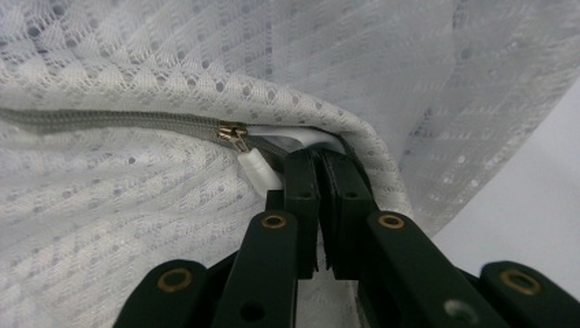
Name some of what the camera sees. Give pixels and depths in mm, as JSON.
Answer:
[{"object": "zipper", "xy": [125, 123], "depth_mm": 104}]

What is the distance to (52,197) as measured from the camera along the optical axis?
0.328ft

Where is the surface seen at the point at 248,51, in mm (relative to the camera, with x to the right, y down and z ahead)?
(-15, -40, 106)

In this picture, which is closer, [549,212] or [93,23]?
[93,23]

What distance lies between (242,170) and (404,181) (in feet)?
0.211

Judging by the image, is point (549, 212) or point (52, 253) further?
point (549, 212)

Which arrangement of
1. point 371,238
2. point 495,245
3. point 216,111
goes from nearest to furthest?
point 371,238 → point 216,111 → point 495,245

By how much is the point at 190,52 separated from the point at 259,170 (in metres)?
0.049

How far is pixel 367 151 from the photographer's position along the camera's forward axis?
0.347 feet

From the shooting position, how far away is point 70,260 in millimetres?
104

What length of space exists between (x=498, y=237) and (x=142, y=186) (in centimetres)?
15.7

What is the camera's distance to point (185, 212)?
11.7cm

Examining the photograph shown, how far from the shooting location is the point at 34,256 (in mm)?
101

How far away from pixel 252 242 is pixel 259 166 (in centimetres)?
5.3

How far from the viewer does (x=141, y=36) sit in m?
0.100

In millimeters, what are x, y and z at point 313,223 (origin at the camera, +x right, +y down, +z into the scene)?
(6, 16, 78)

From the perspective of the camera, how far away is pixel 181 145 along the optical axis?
11.4 cm

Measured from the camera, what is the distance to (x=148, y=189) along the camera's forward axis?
0.111 metres
